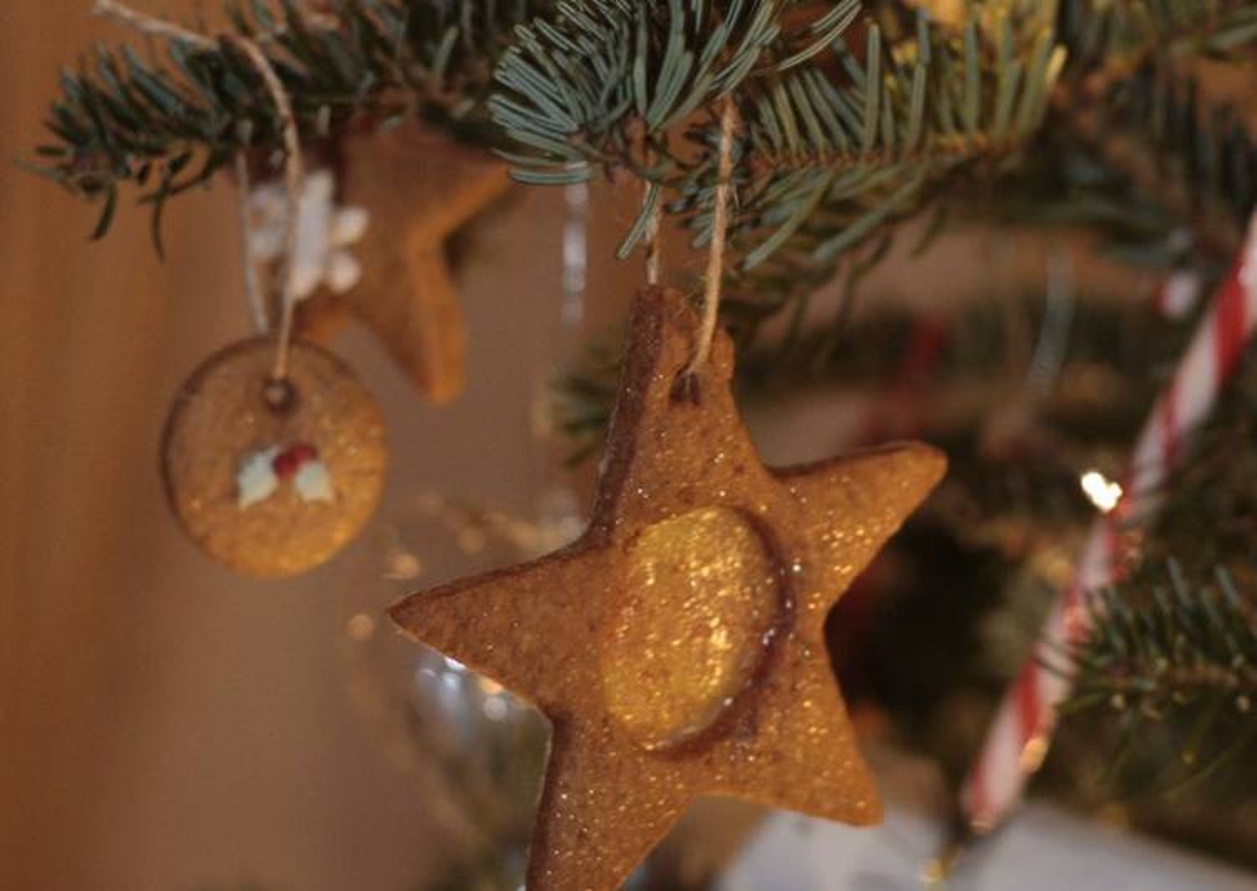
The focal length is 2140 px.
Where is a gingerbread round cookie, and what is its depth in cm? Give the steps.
Location: (273, 458)
Edges: (266, 576), (273, 342)
Apparent size = √((273 − 266)² + (576 − 342)²) = 234 px
Actual size ≈ 4.2 cm
Distance = focal length × actual size / apparent size = 2140 × 4.2 / 234 = 38.4 cm
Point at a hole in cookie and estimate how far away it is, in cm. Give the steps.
Location: (690, 625)
Edges: (641, 744), (735, 511)
Apparent size = √((735 − 641)² + (744 − 511)²) = 251 px
Actual size ≈ 4.1 cm
Distance = focal length × actual size / apparent size = 2140 × 4.1 / 251 = 35.0 cm
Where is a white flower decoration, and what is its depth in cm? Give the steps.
Location: (310, 233)
Edges: (255, 188), (359, 280)
Apparent size = √((359 − 255)² + (280 − 188)²) = 139 px
Actual size ≈ 2.6 cm
Distance = focal length × actual size / apparent size = 2140 × 2.6 / 139 = 40.0 cm
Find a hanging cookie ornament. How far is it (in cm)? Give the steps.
Location: (680, 612)
Edges: (606, 886), (727, 109)
Apparent size = √((727 − 606)² + (886 − 109)²) = 786 px
Actual size ≈ 12.8 cm
Distance = focal length × actual size / apparent size = 2140 × 12.8 / 786 = 34.8 cm
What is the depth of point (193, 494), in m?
0.383
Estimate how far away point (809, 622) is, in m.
0.357
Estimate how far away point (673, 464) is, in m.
0.342
